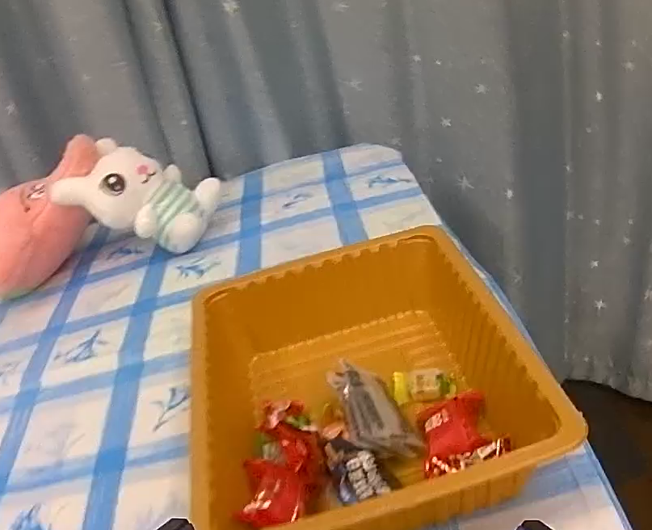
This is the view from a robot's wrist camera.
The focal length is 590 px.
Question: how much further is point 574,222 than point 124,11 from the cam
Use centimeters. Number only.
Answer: 34.1

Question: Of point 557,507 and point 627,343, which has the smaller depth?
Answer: point 557,507

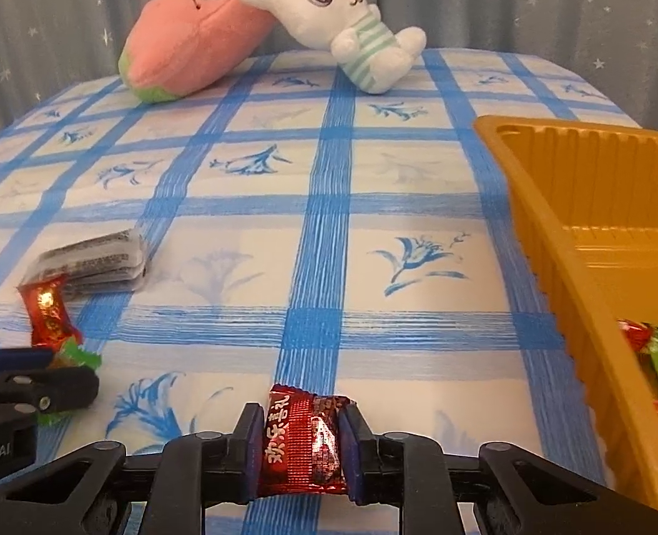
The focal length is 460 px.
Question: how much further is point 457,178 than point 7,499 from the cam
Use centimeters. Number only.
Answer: 26.4

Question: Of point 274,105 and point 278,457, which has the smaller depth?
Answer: point 278,457

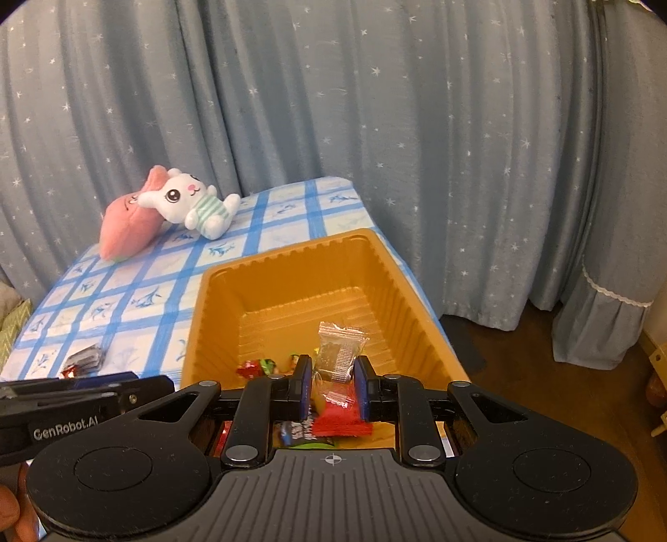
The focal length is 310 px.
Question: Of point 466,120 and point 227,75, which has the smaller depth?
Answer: point 227,75

